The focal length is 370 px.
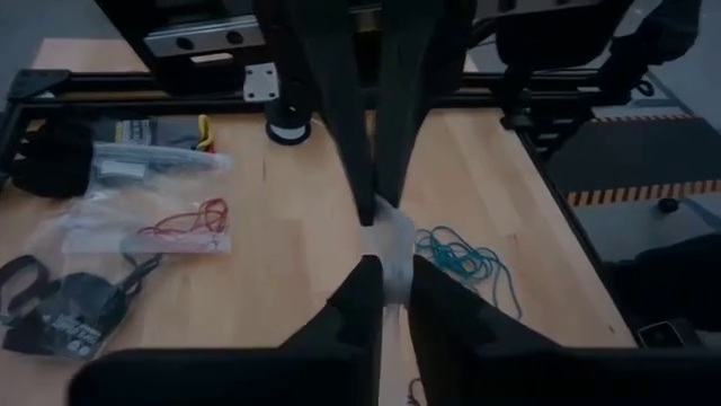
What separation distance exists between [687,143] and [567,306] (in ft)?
6.457

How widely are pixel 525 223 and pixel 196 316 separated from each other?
43.2 centimetres

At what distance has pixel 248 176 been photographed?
0.484 meters

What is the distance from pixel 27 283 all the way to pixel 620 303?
0.666 metres

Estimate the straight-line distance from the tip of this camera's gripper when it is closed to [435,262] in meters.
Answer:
0.355

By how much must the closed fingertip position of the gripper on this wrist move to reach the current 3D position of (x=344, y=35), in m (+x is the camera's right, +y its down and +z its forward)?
(-0.016, -0.071, 0.001)

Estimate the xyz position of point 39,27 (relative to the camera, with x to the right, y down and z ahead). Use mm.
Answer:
(-1427, -788, 1598)

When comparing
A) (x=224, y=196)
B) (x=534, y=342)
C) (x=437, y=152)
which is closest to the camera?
(x=534, y=342)

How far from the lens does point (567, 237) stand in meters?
0.509

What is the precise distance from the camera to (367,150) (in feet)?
0.333

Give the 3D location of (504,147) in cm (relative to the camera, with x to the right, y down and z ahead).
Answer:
(23.1, -9.7, 59.6)

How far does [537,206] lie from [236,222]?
1.382 feet

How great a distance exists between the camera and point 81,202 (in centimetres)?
42.4

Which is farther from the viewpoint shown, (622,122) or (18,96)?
(622,122)

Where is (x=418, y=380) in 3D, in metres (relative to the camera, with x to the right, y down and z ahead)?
(0.057, 0.179, 0.374)

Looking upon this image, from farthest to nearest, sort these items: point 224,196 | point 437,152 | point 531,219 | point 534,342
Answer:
point 437,152, point 531,219, point 224,196, point 534,342

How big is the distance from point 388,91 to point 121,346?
1.256 ft

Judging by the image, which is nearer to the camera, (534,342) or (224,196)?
(534,342)

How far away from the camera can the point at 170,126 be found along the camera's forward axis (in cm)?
49.1

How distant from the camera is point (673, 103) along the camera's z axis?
2002 millimetres

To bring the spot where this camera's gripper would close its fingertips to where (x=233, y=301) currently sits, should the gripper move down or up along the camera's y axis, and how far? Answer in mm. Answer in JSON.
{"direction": "down", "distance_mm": 83}

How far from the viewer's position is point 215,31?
0.442 feet

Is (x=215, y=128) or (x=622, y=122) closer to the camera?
(x=215, y=128)

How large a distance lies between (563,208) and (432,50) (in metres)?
0.497

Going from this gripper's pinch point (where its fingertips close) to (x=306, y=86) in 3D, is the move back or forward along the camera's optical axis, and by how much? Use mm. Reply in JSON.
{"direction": "forward", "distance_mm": 28}

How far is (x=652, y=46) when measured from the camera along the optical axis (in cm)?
59.3

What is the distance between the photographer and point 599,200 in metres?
1.523
